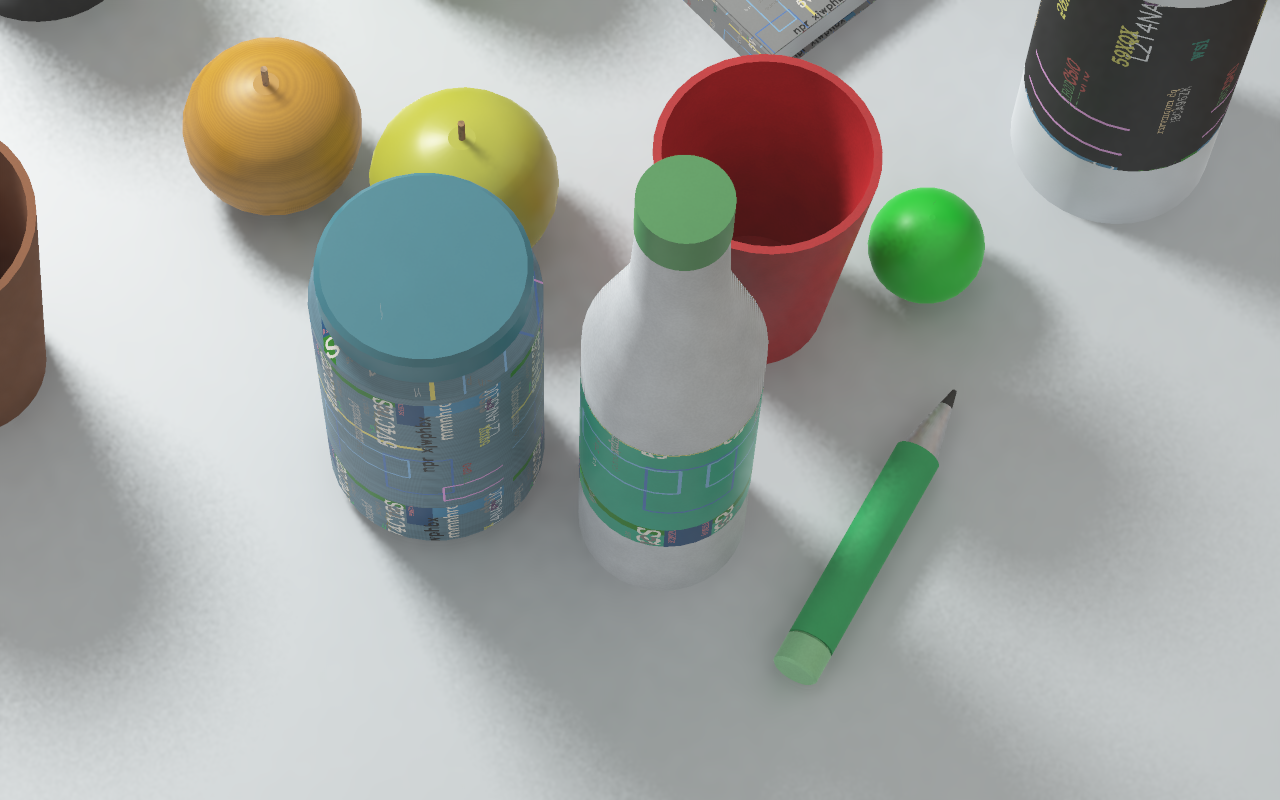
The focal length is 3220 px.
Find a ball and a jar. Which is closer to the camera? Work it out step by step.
Ball: at (926, 245), depth ≈ 116.0 cm
Jar: at (430, 355), depth ≈ 102.4 cm
Comparison: 102.4 < 116.0
Closer: jar
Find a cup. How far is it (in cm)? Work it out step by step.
Pixel: (781, 177)
Edge pixels: (720, 62), (839, 276)
Size in the image = √((839 - 720)² + (276 - 62)²) = 245 px
Actual size ≈ 8.5 cm
Depth = focal length · actual size / size in the image = 3220 · 8.5 / 245 = 111.7 cm
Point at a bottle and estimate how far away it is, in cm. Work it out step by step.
Pixel: (671, 388)
Edge pixels: (580, 370), (764, 375)
Size in the image = √((764 - 580)² + (375 - 370)²) = 184 px
Actual size ≈ 5.9 cm
Depth = focal length · actual size / size in the image = 3220 · 5.9 / 184 = 103.2 cm
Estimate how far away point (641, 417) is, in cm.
101.8
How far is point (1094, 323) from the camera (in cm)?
119.3
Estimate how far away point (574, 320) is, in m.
1.188
